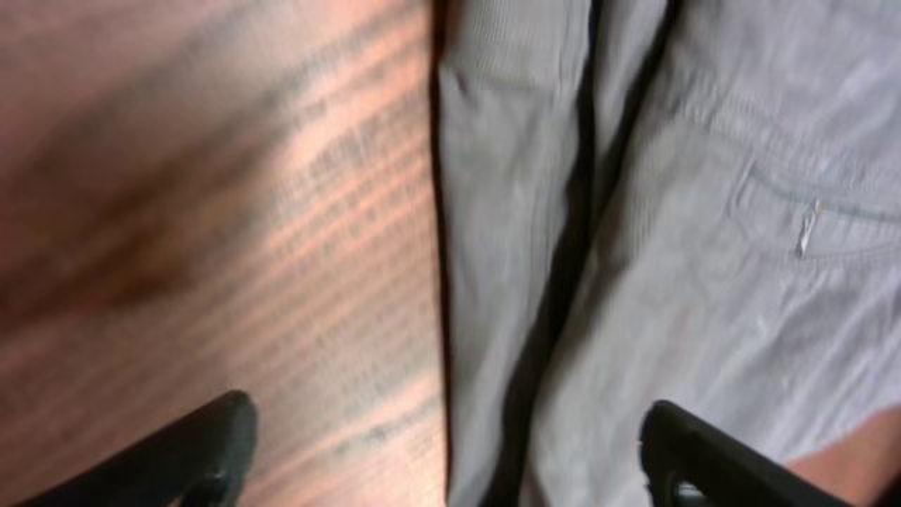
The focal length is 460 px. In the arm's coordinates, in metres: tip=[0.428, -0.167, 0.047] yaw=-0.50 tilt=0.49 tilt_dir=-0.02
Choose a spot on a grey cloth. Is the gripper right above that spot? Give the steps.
Grey cloth: at (734, 317)
Going straight down, the gripper lands at: (374, 323)
Offset right in the picture: about 0.184 m
Offset up in the picture: about -0.028 m
Picture right, in the arm's axes = (cos(yaw), sin(yaw)) = (cos(-0.50), sin(-0.50)) = (0.878, -0.479)
Picture up, in the arm's axes = (-sin(yaw), cos(yaw)) = (0.479, 0.878)
Move = offset right * picture right + offset up * picture up = 0.184 * (0.878, -0.479) + (-0.028) * (0.479, 0.878) = (0.148, -0.113) m
New position = tip + move = (0.428, -0.167) + (0.148, -0.113) = (0.576, -0.280) m
Length of the move = sqrt(0.148^2 + (-0.113)^2) = 0.186 m
Lined up (within 0.02 m)? 0.186 >= 0.02, so no
